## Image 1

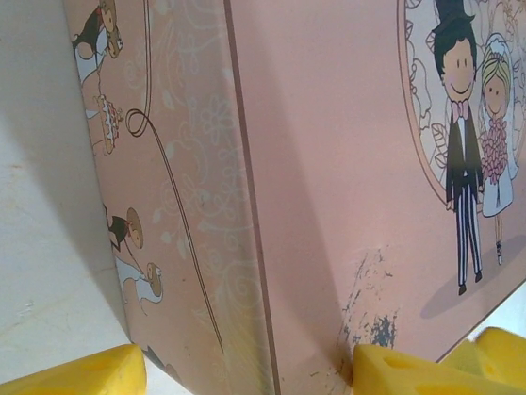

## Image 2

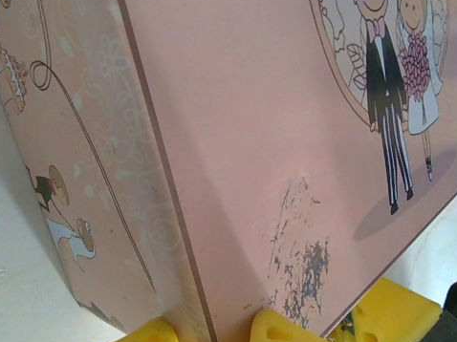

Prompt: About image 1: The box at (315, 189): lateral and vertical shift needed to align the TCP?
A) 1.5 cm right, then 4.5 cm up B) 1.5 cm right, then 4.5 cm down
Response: A) 1.5 cm right, then 4.5 cm up

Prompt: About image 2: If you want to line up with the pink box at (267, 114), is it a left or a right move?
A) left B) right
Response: B) right

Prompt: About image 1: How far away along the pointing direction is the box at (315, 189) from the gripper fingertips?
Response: 0.6 cm

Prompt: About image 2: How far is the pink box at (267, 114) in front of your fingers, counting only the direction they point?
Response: 2.2 cm

